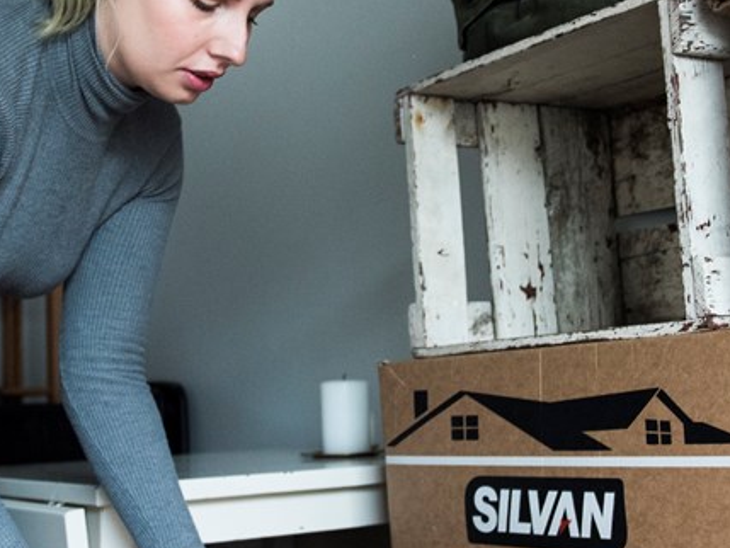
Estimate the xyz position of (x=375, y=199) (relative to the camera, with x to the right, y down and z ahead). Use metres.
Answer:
(0.02, -0.13, 2.20)

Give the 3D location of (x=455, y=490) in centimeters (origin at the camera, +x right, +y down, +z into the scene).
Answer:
(9, 22, 128)

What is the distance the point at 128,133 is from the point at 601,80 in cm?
55

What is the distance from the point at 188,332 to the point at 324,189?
2.09 ft

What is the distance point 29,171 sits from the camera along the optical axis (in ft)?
3.63

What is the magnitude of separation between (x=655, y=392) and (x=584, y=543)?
16 cm

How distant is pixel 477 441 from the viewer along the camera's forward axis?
1257 millimetres

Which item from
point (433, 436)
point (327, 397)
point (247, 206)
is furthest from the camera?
point (247, 206)

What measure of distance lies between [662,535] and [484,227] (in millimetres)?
919

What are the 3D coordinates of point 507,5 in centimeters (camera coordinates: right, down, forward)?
(15, -28, 133)

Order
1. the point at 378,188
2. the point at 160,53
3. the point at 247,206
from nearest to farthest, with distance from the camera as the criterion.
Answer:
the point at 160,53
the point at 378,188
the point at 247,206

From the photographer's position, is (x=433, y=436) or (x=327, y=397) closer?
(x=433, y=436)

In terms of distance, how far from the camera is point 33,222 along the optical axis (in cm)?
114

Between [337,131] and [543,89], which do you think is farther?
[337,131]

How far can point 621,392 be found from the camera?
1.11 metres

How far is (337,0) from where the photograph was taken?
7.69 ft

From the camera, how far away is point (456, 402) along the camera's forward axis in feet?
4.21

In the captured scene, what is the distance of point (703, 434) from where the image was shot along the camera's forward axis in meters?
1.03

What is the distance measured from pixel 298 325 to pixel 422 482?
43.9 inches

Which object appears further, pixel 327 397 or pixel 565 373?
pixel 327 397

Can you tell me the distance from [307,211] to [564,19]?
1209 mm

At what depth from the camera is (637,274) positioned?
160 centimetres

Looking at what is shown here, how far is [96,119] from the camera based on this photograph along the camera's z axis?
3.72 ft
